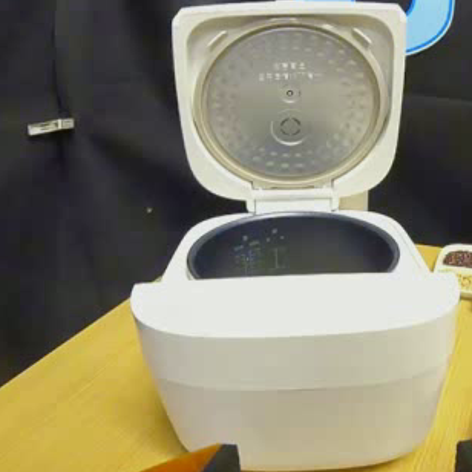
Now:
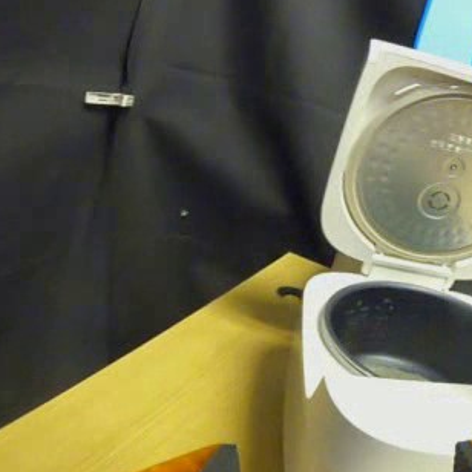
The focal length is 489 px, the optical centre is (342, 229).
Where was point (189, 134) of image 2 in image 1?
[130, 137]
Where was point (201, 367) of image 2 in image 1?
hidden
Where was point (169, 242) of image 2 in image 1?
[143, 238]
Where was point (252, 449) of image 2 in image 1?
hidden
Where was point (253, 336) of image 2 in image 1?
hidden
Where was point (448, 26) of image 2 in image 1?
out of view
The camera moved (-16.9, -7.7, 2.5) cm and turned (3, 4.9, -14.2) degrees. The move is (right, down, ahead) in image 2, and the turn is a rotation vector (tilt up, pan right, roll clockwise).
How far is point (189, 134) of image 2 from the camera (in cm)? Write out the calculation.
Same point in image 1: (130, 137)
Lens distortion: too large to triangulate
Depth ≈ 88.7 cm
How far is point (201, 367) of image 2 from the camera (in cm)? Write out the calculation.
Same point in image 1: hidden, so can't triangulate
Depth ≈ 51.1 cm
